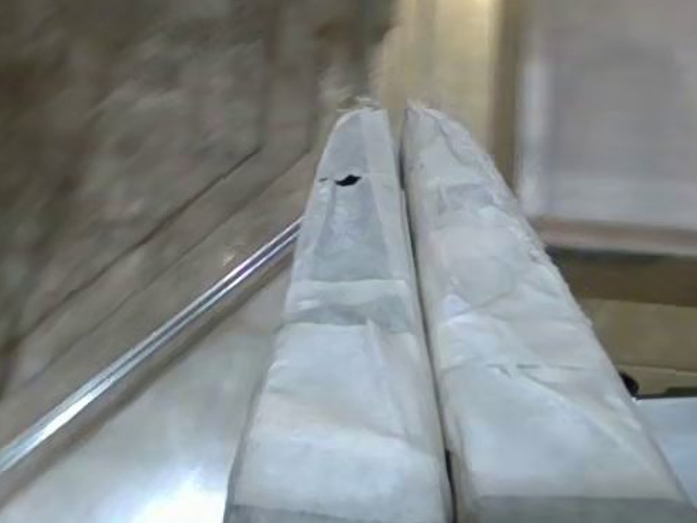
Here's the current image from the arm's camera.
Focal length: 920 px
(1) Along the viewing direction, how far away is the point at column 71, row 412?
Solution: 948 millimeters
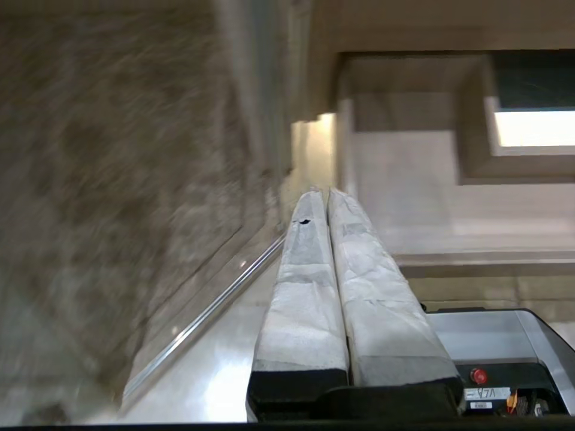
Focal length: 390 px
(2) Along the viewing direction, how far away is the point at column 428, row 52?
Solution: 700 millimeters
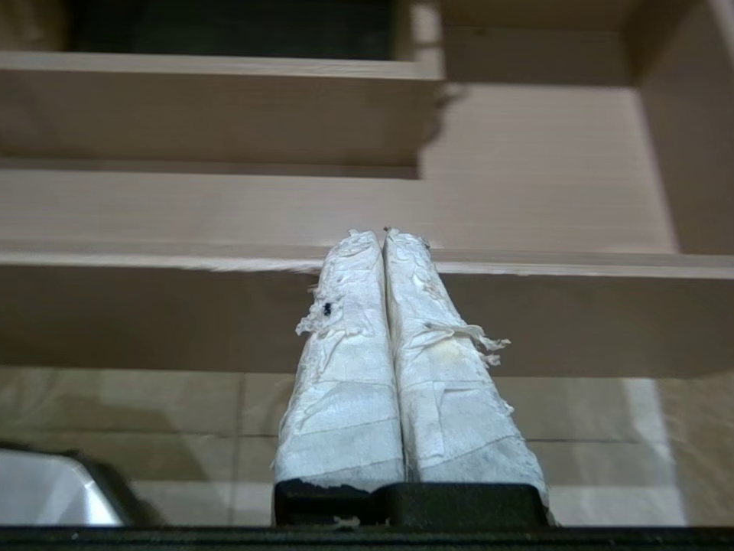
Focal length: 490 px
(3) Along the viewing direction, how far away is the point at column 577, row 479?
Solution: 628 millimeters
